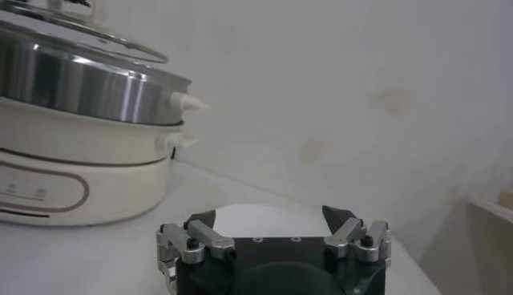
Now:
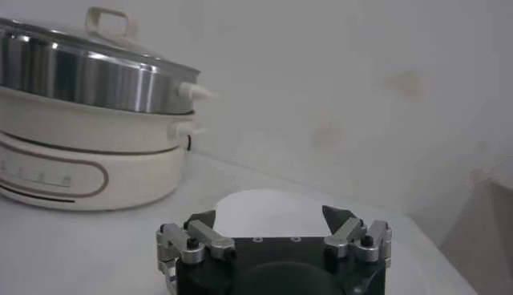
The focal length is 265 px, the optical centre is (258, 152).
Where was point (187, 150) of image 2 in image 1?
[172, 160]
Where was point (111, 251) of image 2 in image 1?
[89, 272]
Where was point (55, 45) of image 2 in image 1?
[37, 46]
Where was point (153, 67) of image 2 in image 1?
[143, 75]
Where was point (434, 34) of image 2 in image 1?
[420, 56]
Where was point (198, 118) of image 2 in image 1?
[187, 129]
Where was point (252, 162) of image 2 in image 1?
[239, 173]
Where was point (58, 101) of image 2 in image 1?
[37, 107]
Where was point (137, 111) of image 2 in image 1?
[123, 120]
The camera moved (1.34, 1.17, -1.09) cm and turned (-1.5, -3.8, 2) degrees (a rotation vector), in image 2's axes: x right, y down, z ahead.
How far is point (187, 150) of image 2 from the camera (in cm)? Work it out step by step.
In image 1: (172, 160)
Lens distortion: small
Without the rotation = (172, 160) rotated by (1.5, 3.8, -2) degrees = (191, 156)
Disparity in y = 156 - 150 = 6 px, too small to triangulate
Depth ≈ 77.1 cm
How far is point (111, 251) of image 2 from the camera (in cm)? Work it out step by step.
In image 1: (89, 272)
Lens distortion: small
Without the rotation = (89, 272) rotated by (1.5, 3.8, -2) degrees = (118, 265)
Disparity in y = 265 - 251 = 14 px
Pixels from centre = 265 - 152 = 113 px
Depth = (focal length × move down - pixels from centre × move ahead) / disparity = (265 × 1.17 - 113 × (-1.09)) / 14 = (310.05 - (-123.17)) / 14 = 433.22 / 14 = 30.9 cm
